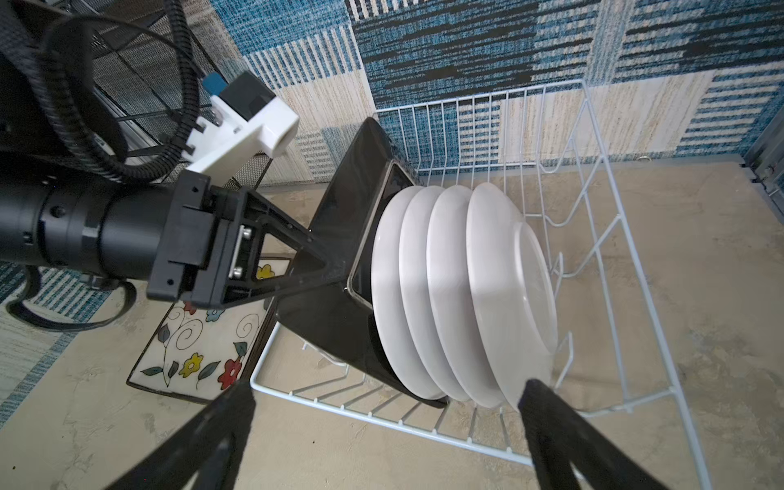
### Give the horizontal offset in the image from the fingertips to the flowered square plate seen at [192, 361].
11.6 inches left.

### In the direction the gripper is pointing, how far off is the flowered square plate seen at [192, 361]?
9.1 inches.

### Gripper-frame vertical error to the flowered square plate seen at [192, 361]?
9.7 inches down.

